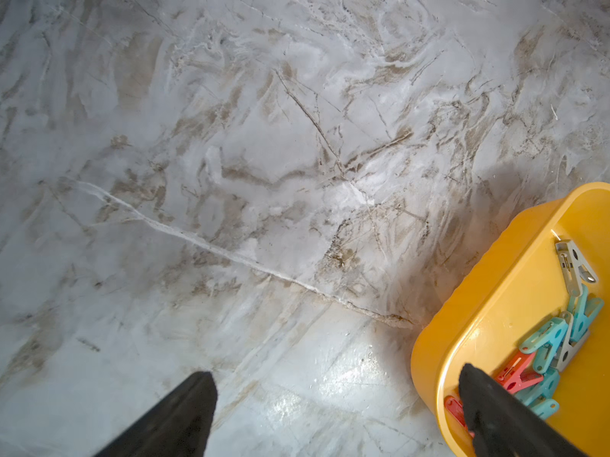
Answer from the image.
> Estimate depth: the teal clothespin at pixel <584, 308>. Measure in millimeters.
Its depth is about 277 mm.
> Is the target, the teal clothespin at pixel <584, 308>, left or right of where the fingers are?
Right, I think.
